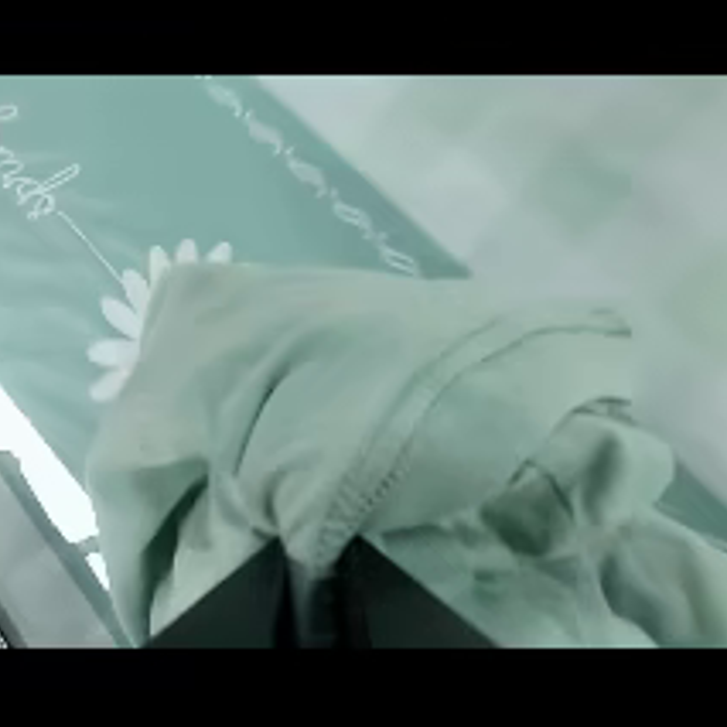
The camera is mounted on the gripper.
Input: What's the depth of the point at (35, 578) in this frame? (in cm) Roughly is fine. Return JSON.
Output: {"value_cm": 42}
Input: What's the depth of the point at (39, 442) in this frame? (in cm) Roughly is fine. Return JSON.
Output: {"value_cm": 44}
Input: What's the depth of the point at (633, 189) in this frame? (in cm) Roughly is fine. Return JSON.
Output: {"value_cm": 37}
Input: What's the depth of the point at (46, 107) in this frame? (in cm) Roughly is fine. Return JSON.
Output: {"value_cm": 49}
